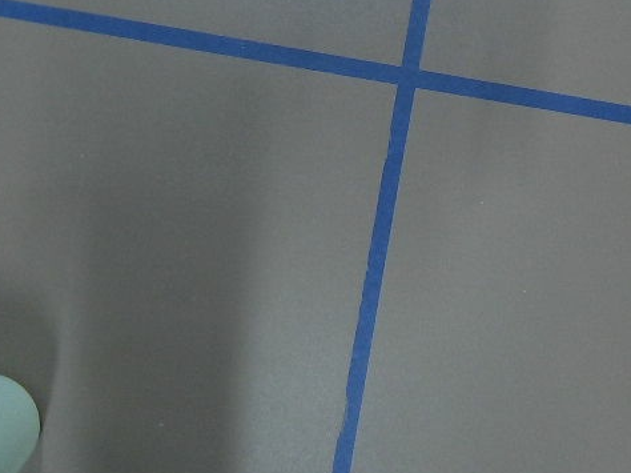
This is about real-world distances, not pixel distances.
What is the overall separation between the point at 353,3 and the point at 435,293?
0.168 m

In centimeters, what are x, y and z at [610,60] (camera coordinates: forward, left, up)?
(33.5, -16.6, 9.9)

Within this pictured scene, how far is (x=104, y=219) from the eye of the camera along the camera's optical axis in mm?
343

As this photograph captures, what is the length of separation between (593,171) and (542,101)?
0.049 metres

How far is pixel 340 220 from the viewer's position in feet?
1.124

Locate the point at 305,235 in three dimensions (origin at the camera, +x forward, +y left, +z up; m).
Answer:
(0.343, 0.005, 0.001)

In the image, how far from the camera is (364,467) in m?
0.353

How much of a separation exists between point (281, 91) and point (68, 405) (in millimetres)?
210

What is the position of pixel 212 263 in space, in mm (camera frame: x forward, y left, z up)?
(345, 57, -15)

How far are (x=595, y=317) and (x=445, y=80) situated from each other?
0.160m

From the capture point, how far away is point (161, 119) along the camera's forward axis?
0.339m

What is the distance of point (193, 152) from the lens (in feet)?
1.116

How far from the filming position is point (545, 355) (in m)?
0.348

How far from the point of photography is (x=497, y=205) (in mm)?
342

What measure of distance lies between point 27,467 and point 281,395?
146mm

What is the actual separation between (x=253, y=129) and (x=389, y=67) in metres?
0.083

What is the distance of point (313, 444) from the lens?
1.156ft

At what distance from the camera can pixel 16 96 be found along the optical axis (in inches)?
13.33
